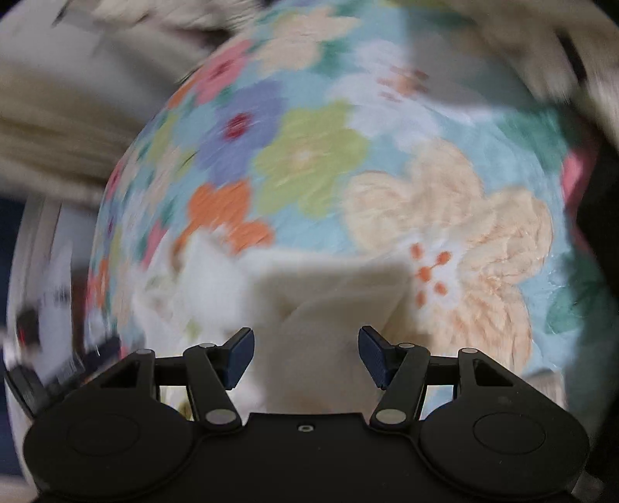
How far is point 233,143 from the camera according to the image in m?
0.325

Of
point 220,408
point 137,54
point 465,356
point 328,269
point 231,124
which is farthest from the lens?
point 137,54

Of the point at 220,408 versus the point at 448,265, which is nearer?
the point at 220,408

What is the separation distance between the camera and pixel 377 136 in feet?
0.664

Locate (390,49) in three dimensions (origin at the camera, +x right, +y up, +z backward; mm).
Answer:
(82, 210, -206)

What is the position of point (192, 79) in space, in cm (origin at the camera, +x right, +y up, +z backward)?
(-24.8, 42.8, -51.0)

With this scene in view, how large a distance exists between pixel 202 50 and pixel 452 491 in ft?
3.296

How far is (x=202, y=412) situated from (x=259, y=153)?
0.282 m

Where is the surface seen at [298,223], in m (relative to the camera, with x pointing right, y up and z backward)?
(-0.004, 0.039, -0.235)

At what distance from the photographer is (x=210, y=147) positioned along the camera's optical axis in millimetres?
362

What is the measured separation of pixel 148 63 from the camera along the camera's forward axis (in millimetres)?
655

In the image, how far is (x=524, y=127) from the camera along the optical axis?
13.1cm

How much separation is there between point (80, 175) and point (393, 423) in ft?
4.413

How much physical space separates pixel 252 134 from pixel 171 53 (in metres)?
0.683

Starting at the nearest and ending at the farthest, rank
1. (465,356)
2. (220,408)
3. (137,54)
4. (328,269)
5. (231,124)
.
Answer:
(220,408) → (465,356) → (328,269) → (231,124) → (137,54)

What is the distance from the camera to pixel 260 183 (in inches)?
10.94

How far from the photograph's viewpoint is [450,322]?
15.4 cm

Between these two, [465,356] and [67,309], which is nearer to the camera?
[465,356]

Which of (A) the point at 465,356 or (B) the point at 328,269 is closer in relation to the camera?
(A) the point at 465,356

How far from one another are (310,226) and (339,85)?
0.147m

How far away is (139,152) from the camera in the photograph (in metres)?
0.629

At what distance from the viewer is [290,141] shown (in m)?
0.263

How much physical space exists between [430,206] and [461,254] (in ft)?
0.124
